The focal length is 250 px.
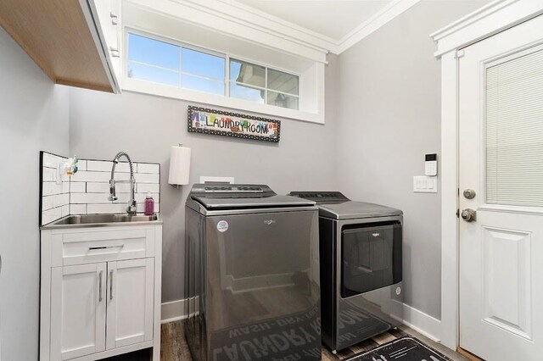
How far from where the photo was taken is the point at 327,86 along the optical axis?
2760 mm

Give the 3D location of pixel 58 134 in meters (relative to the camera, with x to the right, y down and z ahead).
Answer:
(-1.33, -0.29, 1.54)

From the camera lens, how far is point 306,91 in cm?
284

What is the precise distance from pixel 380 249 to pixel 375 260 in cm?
9

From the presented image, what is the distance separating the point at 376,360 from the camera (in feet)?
5.16

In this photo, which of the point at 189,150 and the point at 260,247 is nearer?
the point at 260,247

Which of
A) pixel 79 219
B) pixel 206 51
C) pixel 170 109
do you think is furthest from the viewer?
pixel 206 51

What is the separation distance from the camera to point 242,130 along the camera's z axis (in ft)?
7.45

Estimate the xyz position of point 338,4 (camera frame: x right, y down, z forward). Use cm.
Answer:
(61, -158, 221)

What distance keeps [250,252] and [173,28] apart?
2017 millimetres

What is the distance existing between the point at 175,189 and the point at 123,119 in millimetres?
653

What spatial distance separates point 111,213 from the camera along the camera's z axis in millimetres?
1786

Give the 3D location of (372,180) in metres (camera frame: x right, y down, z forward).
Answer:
(0.97, 0.00, 2.38)

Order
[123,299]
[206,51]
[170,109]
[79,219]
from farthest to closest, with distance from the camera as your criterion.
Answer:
[206,51] > [170,109] > [79,219] > [123,299]

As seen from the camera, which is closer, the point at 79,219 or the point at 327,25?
the point at 79,219

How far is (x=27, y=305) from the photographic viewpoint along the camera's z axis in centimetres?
114

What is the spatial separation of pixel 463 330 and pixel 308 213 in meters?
1.36

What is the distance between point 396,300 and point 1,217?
238cm

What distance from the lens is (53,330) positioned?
127 cm

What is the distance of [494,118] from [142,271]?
93.7 inches

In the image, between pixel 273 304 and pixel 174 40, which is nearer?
pixel 273 304

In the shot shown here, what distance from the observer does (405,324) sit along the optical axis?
2.01 metres

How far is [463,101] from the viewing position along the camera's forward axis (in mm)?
1698
